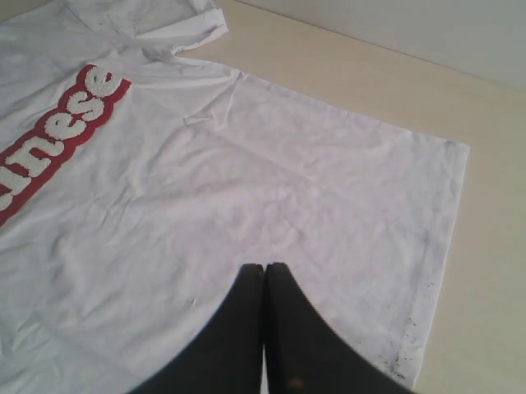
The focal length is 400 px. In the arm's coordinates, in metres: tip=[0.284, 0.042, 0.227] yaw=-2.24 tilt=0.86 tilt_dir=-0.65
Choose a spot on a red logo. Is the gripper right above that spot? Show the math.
Red logo: pixel (31, 160)
Spot straight below the gripper: (262, 365)
Gap right in the image ≈ -0.251 m
Gap up in the image ≈ 0.200 m
Image right, in the arm's axes = (cos(yaw), sin(yaw)) = (cos(-2.24), sin(-2.24)) = (-0.620, -0.784)
Image up, in the arm's axes = (-sin(yaw), cos(yaw)) = (0.784, -0.620)
Move = gap right × image right + gap up × image up = -0.251 × (-0.620, -0.784) + 0.200 × (0.784, -0.620) = (0.312, 0.073) m
Target = tip + move = (0.284, 0.042) + (0.312, 0.073) = (0.596, 0.115) m
Length of the move = √(0.312² + 0.073²) = 0.320 m
Lined up (within 0.02 m)? 0.320 ≥ 0.02, so no
